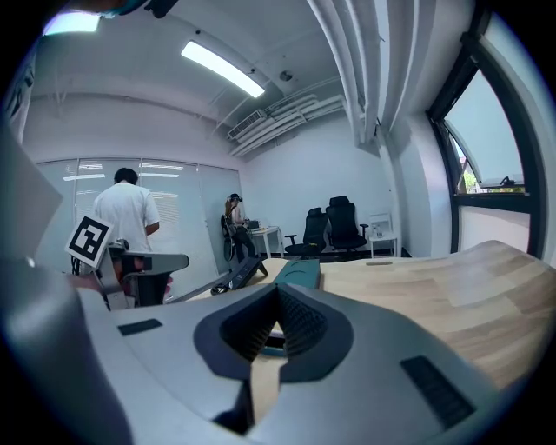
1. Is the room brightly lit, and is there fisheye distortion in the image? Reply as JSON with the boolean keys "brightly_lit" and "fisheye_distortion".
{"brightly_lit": true, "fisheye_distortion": true}
2. Please tell me whether point (372, 254) or the spot at (300, 271) is farther from the camera.
point (372, 254)
3. Which object has the greater depth, point (181, 264) or point (215, 144)?
point (215, 144)
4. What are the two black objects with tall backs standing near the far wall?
They are office chairs.
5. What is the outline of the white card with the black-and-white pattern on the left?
Square, tilted
